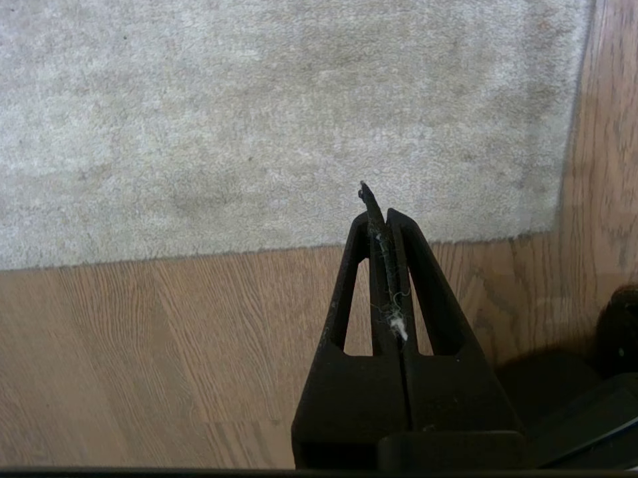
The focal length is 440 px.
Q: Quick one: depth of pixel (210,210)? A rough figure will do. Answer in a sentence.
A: Seen from the camera, pixel (210,210) lies at a depth of 497 mm.
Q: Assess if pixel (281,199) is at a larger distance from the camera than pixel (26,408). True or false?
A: false
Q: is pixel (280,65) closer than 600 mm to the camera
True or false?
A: true
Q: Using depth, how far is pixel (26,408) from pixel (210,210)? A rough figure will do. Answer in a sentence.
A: Taking depth into account, pixel (26,408) and pixel (210,210) are 462 mm apart.
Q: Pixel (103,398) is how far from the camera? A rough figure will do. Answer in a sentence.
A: From where the picture was taken, pixel (103,398) is about 651 mm away.
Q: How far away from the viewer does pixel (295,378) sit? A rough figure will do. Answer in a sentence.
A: The photo places pixel (295,378) at a depth of 604 mm.
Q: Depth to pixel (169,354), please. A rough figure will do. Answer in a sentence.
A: From the lens, pixel (169,354) is about 604 mm away.
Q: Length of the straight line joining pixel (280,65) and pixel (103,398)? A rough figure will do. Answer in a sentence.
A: The actual distance between pixel (280,65) and pixel (103,398) is close to 540 mm.
